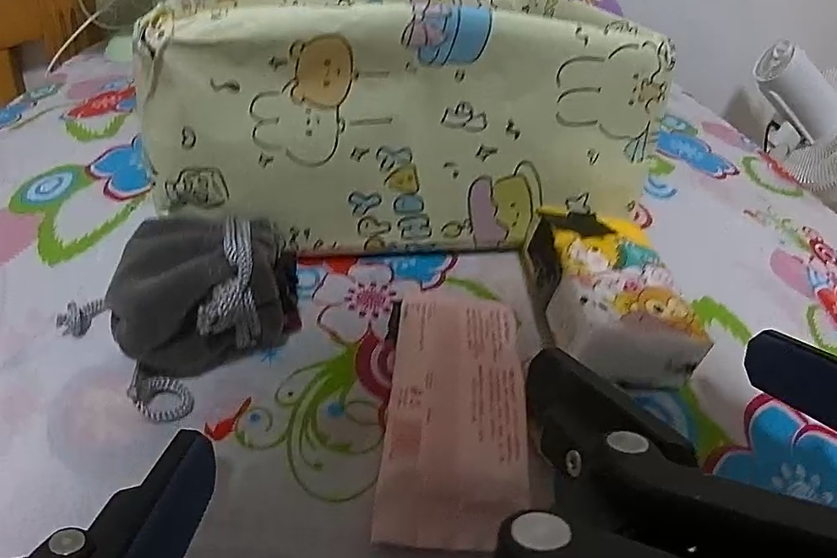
Q1. When the yellow cartoon tissue pack at [626, 309] is moved to the pink tissue pack at [457, 427], does it go right or left in the photo?
A1. left

Q2. Which is it in the photo: is the grey drawstring pouch to the left or to the right of the yellow cartoon tissue pack at [626, 309]?
A2. left

Q3. where is the pink tissue pack at [457, 427] relative to the pale green cartoon-print fabric bin at [402, 123] in camera left/right, up/down, forward/back terms? Use inches. Roughly is fine.
A3. right: 1, down: 4 and back: 1

Q4. Is the pale green cartoon-print fabric bin at [402, 123] down or up from the yellow cartoon tissue pack at [626, 309], going by the image?
A4. up

Q5. Does the pink tissue pack at [457, 427] measure less than 1 inch in width?
A5. no

Q6. To get the pink tissue pack at [457, 427] to the grey drawstring pouch, which way does it have to go in the frame: down or up?
A6. up

